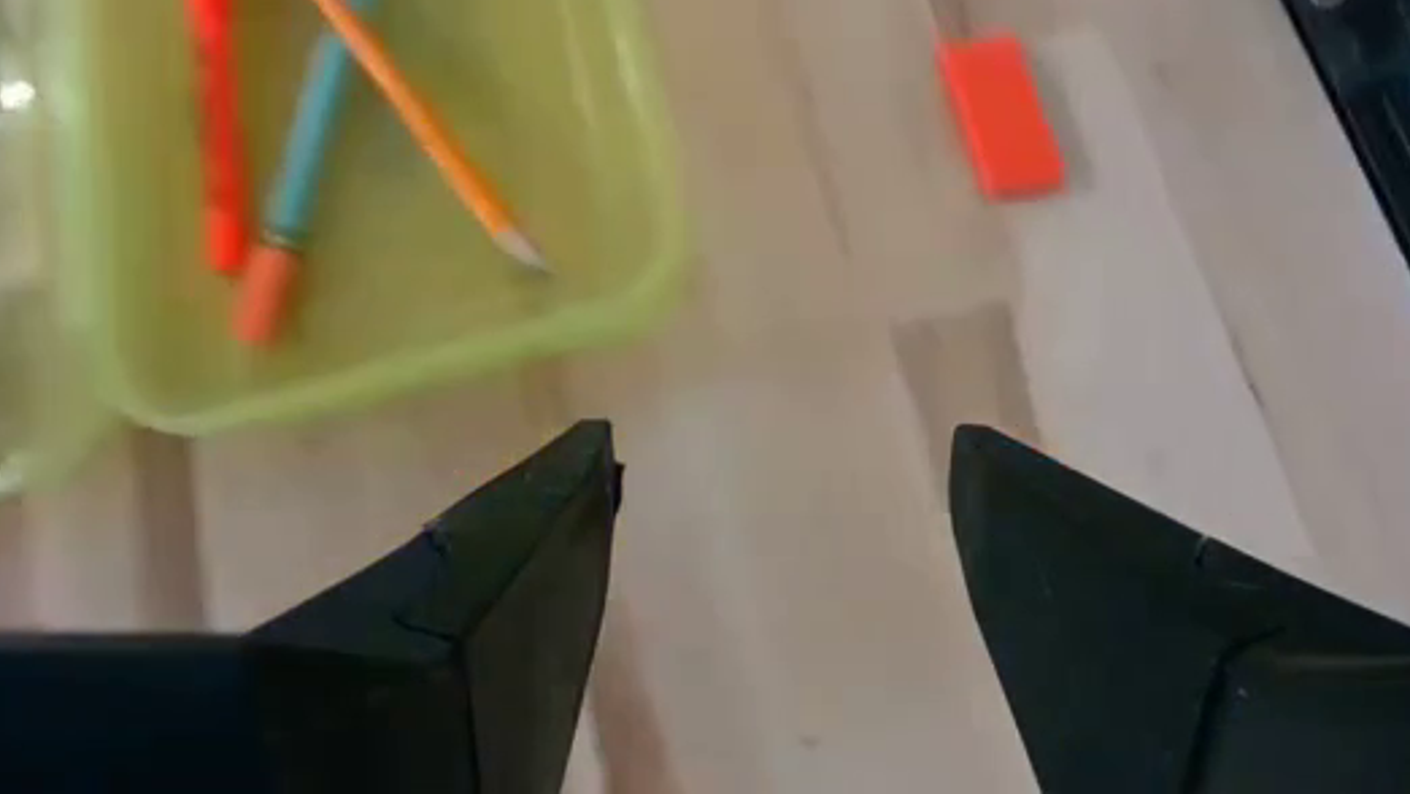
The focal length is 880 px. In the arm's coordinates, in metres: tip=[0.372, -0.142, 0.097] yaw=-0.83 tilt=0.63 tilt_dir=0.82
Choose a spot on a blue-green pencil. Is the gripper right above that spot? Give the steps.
Blue-green pencil: pixel (317, 109)
Spot straight below the gripper: (788, 518)
Gap right in the image ≈ -0.126 m
Gap up in the image ≈ 0.108 m
Image right, in the arm's axes = (cos(yaw), sin(yaw)) = (cos(-0.83), sin(-0.83)) = (0.675, -0.738)
Image up, in the arm's axes = (-sin(yaw), cos(yaw)) = (0.738, 0.675)
Move = gap right · image right + gap up · image up = -0.126 · (0.675, -0.738) + 0.108 · (0.738, 0.675) = (-0.005, 0.166) m
Goal = tip + move = (0.372, -0.142) + (-0.005, 0.166) = (0.367, 0.024) m
Length of the move = √((-0.005)² + 0.166²) = 0.166 m
Lined up (within 0.02 m)? 0.166 ≥ 0.02, so no
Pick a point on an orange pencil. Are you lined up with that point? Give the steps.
Orange pencil: pixel (390, 93)
Spot straight below the gripper: (788, 518)
Gap right in the image ≈ -0.104 m
Gap up in the image ≈ 0.110 m
Image right, in the arm's axes = (cos(yaw), sin(yaw)) = (cos(-0.83), sin(-0.83)) = (0.675, -0.738)
Image up, in the arm's axes = (-sin(yaw), cos(yaw)) = (0.738, 0.675)
Move = gap right · image right + gap up · image up = -0.104 · (0.675, -0.738) + 0.110 · (0.738, 0.675) = (0.011, 0.151) m
Goal = tip + move = (0.372, -0.142) + (0.011, 0.151) = (0.383, 0.009) m
Length of the move = √(0.011² + 0.151²) = 0.151 m
Lined up (within 0.02 m)? 0.151 ≥ 0.02, so no
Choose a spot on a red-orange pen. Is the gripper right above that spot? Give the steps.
Red-orange pen: pixel (212, 52)
Spot straight below the gripper: (788, 518)
Gap right in the image ≈ -0.157 m
Gap up in the image ≈ 0.126 m
Image right, in the arm's axes = (cos(yaw), sin(yaw)) = (cos(-0.83), sin(-0.83)) = (0.675, -0.738)
Image up, in the arm's axes = (-sin(yaw), cos(yaw)) = (0.738, 0.675)
Move = gap right · image right + gap up · image up = -0.157 · (0.675, -0.738) + 0.126 · (0.738, 0.675) = (-0.013, 0.201) m
Goal = tip + move = (0.372, -0.142) + (-0.013, 0.201) = (0.359, 0.059) m
Length of the move = √((-0.013)² + 0.201²) = 0.201 m
Lined up (within 0.02 m)? 0.201 ≥ 0.02, so no
